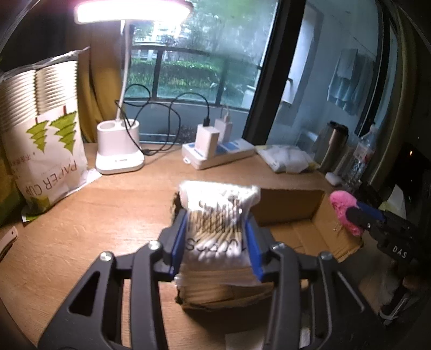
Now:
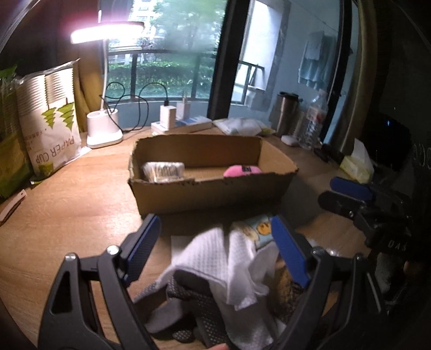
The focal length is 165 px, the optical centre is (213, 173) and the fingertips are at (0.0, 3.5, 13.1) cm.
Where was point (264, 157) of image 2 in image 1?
[322, 216]
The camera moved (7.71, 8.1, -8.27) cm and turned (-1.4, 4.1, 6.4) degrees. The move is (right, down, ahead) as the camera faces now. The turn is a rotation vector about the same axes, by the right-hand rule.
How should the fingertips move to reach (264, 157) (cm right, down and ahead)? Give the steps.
In image 1: (322, 216)
Lens distortion: too large to triangulate
Depth ≈ 34.6 cm
Right of the camera ≈ 11.1 cm
Down from the camera ≈ -3.5 cm
From the fingertips = (right, down, depth) − fingertips = (11.1, -3.5, 34.6) − (0.0, 3.5, 13.1) = (11.1, -7.0, 21.5) cm
If I closed now, would that point be between the fingertips? no
